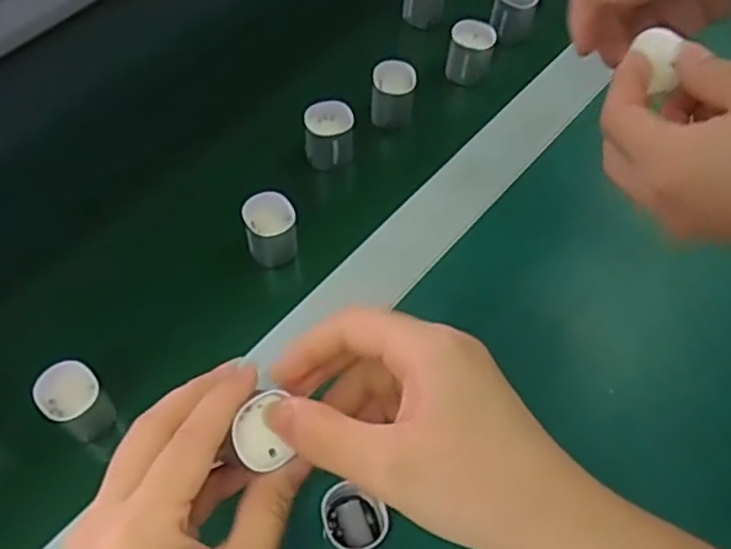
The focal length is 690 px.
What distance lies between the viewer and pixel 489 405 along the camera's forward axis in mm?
235

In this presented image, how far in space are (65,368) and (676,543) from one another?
0.911 ft

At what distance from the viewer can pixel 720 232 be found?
0.26 metres

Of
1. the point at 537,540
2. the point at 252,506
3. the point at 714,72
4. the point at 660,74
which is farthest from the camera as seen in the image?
the point at 660,74

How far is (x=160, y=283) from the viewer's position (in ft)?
1.56

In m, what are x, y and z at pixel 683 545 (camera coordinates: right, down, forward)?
(0.112, 0.095, 0.243)

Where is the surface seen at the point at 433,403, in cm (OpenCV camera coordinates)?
(2.3, 4.3, 23.0)

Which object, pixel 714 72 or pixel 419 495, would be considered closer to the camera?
pixel 419 495

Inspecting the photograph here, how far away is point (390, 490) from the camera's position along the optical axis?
0.739 ft

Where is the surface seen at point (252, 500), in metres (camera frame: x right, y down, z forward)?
(-0.040, 0.081, 0.248)

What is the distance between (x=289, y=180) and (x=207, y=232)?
69 millimetres

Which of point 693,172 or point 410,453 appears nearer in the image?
point 410,453

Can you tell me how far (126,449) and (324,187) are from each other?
0.29 meters

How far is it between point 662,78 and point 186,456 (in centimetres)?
25.0

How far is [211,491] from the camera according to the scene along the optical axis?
272 mm

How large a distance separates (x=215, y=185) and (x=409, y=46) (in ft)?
0.60

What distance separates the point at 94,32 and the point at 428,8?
29.7 cm

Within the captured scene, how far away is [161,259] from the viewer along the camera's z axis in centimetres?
48.5

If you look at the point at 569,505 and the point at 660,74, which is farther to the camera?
the point at 660,74

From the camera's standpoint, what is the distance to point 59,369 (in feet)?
1.11

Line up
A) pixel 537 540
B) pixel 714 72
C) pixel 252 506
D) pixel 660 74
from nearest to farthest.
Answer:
pixel 537 540
pixel 252 506
pixel 714 72
pixel 660 74

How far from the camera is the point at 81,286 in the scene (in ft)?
1.54

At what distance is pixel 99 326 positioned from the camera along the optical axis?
45.1cm
